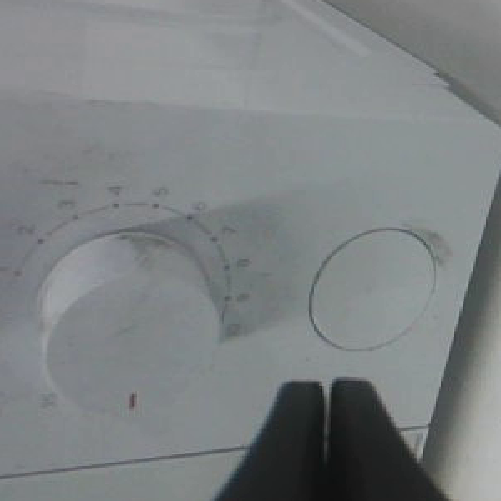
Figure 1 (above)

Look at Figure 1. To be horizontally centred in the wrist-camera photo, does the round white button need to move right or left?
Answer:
Left.
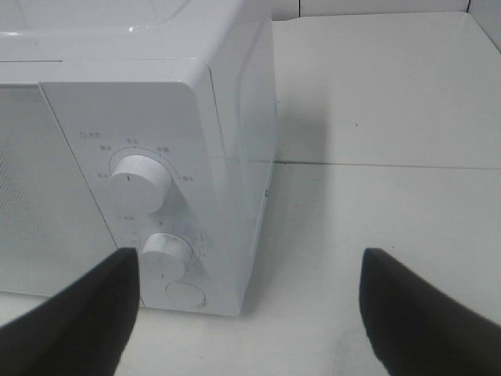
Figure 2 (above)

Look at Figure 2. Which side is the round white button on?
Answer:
Left.
